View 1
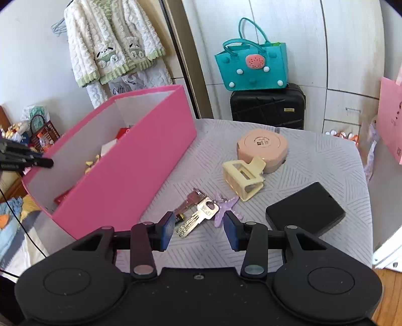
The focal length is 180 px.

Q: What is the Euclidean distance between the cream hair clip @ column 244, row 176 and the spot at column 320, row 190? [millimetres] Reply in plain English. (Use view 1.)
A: The straight-line distance between the cream hair clip @ column 244, row 176 and the spot at column 320, row 190 is 102 millimetres.
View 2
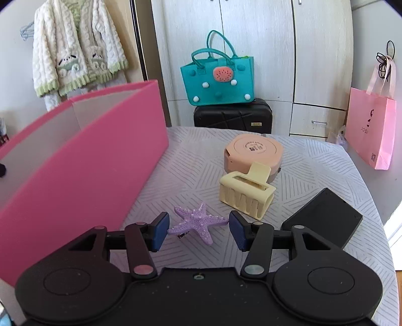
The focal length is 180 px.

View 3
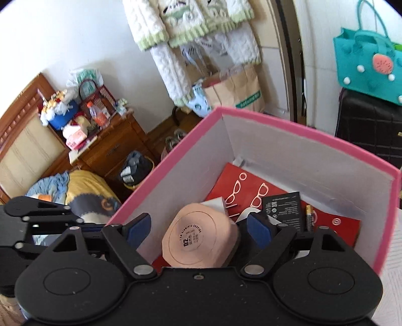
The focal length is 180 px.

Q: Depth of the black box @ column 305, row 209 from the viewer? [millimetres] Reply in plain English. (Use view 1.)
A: The distance from the camera to the black box @ column 305, row 209 is 187 millimetres.
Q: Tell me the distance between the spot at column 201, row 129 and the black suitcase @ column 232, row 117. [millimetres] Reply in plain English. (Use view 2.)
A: The spot at column 201, row 129 and the black suitcase @ column 232, row 117 are 500 millimetres apart.
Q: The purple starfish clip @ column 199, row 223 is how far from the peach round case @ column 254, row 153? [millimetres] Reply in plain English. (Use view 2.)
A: The actual distance between the peach round case @ column 254, row 153 and the purple starfish clip @ column 199, row 223 is close to 120 millimetres.
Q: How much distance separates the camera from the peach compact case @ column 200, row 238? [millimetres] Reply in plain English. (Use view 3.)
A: The distance from the camera to the peach compact case @ column 200, row 238 comes out to 171 millimetres.
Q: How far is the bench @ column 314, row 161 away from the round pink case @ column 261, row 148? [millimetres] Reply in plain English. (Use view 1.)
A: The segment joining the bench @ column 314, row 161 and the round pink case @ column 261, row 148 has a length of 92 millimetres.
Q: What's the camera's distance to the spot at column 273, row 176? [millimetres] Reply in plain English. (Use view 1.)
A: The z-distance from the camera to the spot at column 273, row 176 is 256 millimetres.
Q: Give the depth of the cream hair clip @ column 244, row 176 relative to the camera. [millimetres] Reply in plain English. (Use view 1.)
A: The camera depth at the cream hair clip @ column 244, row 176 is 229 millimetres.
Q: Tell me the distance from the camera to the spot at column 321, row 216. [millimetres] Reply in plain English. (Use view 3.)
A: The depth of the spot at column 321, row 216 is 177 millimetres.
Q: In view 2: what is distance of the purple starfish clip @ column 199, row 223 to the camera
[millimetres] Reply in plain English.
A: The range from the camera to the purple starfish clip @ column 199, row 223 is 158 millimetres.
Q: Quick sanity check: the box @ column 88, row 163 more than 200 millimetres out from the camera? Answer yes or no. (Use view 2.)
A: No.
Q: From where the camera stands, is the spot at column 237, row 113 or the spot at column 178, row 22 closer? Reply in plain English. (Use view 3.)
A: Depth-wise, of the spot at column 237, row 113 and the spot at column 178, row 22, the nearer is the spot at column 237, row 113.
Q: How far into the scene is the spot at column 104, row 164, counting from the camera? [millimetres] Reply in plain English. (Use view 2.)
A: Along the camera's viewing axis, the spot at column 104, row 164 is 158 millimetres out.
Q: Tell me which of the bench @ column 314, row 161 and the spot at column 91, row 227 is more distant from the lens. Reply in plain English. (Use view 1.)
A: Given the bench @ column 314, row 161 and the spot at column 91, row 227, the farther one from the lens is the bench @ column 314, row 161.
